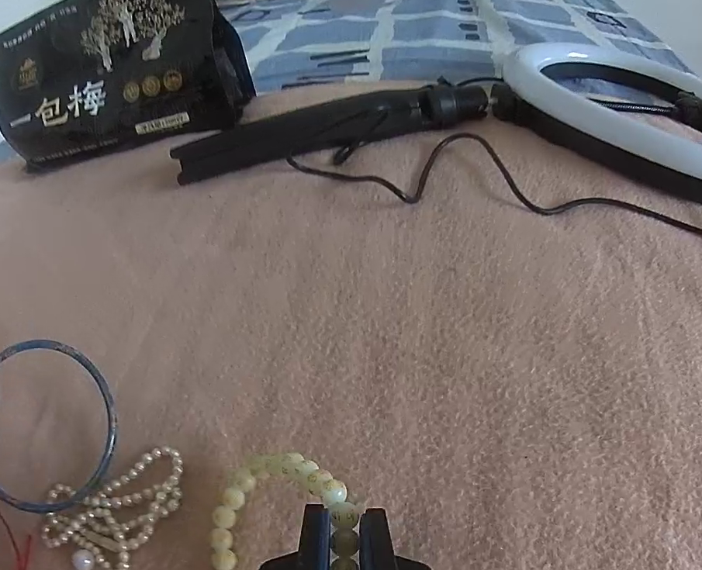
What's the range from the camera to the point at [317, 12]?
Approximately 677 mm
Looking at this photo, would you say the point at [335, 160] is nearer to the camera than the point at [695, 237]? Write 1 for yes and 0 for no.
0
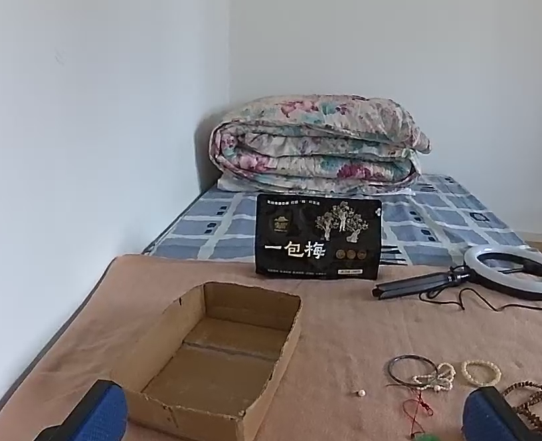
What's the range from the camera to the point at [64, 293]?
Approximately 625 mm
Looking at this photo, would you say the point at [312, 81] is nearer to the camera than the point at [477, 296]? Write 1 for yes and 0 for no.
0
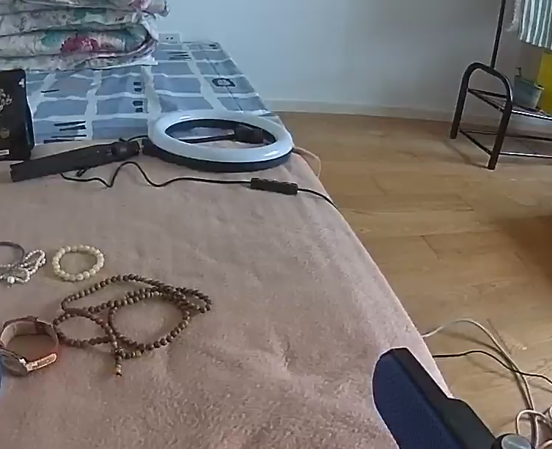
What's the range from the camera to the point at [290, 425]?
Approximately 339 mm
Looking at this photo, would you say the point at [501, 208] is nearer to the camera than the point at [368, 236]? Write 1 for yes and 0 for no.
0
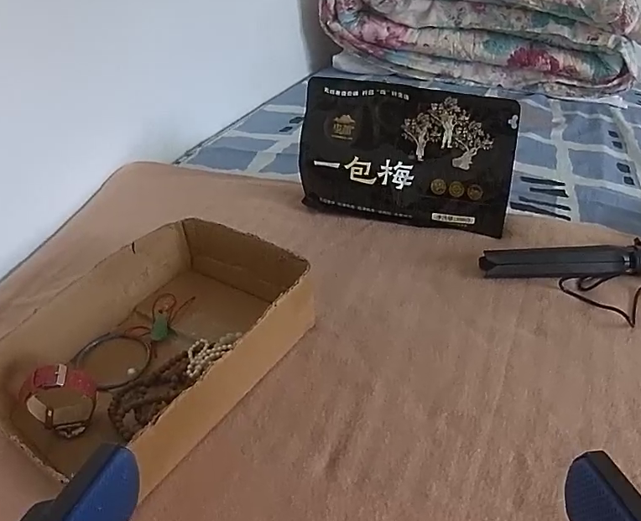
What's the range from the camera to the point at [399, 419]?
Approximately 358 mm
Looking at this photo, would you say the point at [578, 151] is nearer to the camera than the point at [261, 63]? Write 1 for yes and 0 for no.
1
